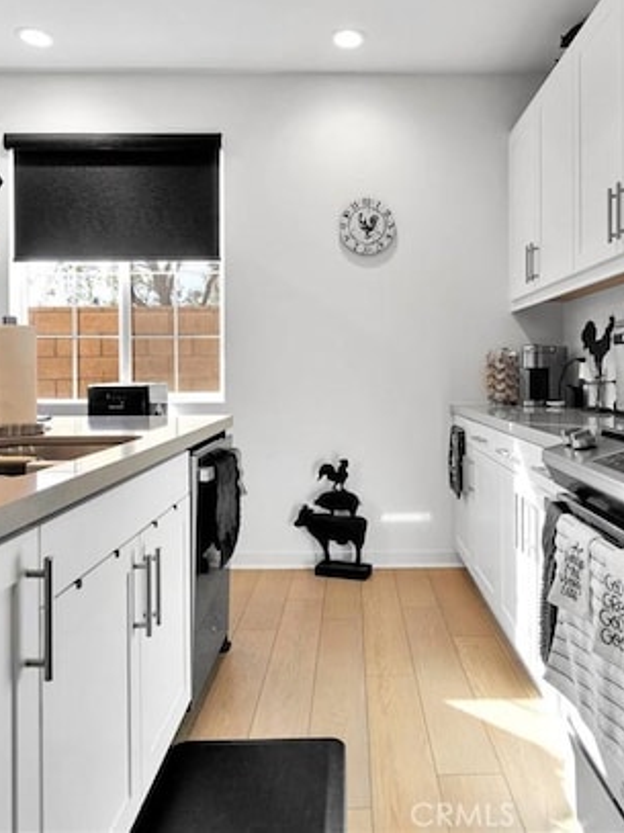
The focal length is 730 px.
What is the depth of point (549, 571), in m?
1.641
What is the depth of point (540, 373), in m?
3.627
